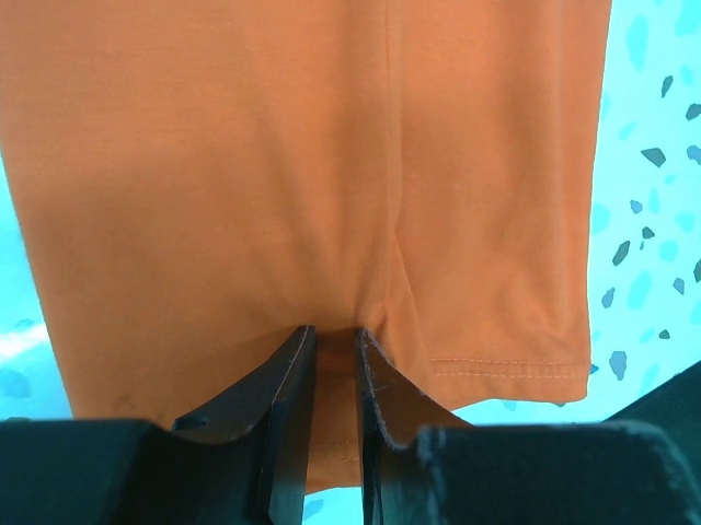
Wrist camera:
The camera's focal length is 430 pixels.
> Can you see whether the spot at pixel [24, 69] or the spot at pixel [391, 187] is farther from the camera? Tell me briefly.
Farther: the spot at pixel [391, 187]
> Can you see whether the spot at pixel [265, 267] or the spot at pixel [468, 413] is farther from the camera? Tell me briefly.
Farther: the spot at pixel [468, 413]
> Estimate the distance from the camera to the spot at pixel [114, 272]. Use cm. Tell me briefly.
About 12.3 centimetres from the camera.
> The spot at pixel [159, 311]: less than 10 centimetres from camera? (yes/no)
No.
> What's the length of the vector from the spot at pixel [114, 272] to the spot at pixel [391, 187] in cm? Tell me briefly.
Looks like 9.1 centimetres.
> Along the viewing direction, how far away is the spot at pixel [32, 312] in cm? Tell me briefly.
Estimated at 11.9 centimetres.
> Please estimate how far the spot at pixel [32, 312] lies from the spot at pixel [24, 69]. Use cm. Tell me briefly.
My estimate is 6.4 centimetres.
